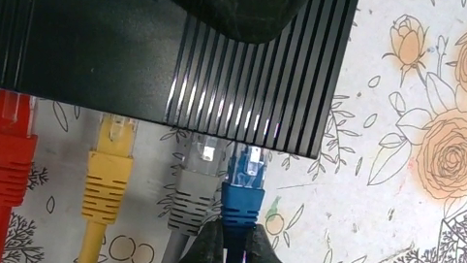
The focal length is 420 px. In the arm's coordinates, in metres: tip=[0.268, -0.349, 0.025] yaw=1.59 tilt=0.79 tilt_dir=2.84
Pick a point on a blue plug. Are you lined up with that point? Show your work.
Blue plug: at (244, 197)
Where the gripper would land if it went straight down: (225, 225)
Gap right in the image ≈ 0.000 m
Gap up in the image ≈ 0.014 m
Image right, in the arm's axes = (cos(yaw), sin(yaw)) = (cos(1.59), sin(1.59)) = (-0.019, 1.000)
Image up, in the arm's axes = (-sin(yaw), cos(yaw)) = (-1.000, -0.019)
Move = gap right × image right + gap up × image up = 0.000 × (-0.019, 1.000) + 0.014 × (-1.000, -0.019) = (-0.014, 0.000) m
Goal = tip + move = (0.268, -0.349) + (-0.014, 0.000) = (0.254, -0.349) m
Distance to move = √((-0.014)² + 0.000²) = 0.014 m
Lined up (within 0.02 m)? 0.014 < 0.02, so yes
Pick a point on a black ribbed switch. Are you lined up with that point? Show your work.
Black ribbed switch: at (117, 31)
Where the gripper would land if it went straight down: (225, 225)
Gap right in the image ≈ -0.039 m
Gap up in the image ≈ 0.063 m
Image right, in the arm's axes = (cos(yaw), sin(yaw)) = (cos(1.59), sin(1.59)) = (-0.019, 1.000)
Image up, in the arm's axes = (-sin(yaw), cos(yaw)) = (-1.000, -0.019)
Move = gap right × image right + gap up × image up = -0.039 × (-0.019, 1.000) + 0.063 × (-1.000, -0.019) = (-0.062, -0.040) m
Goal = tip + move = (0.268, -0.349) + (-0.062, -0.040) = (0.206, -0.389) m
Distance to move = √((-0.062)² + (-0.040)²) = 0.074 m
Lined up (within 0.02 m)? 0.074 ≥ 0.02, so no
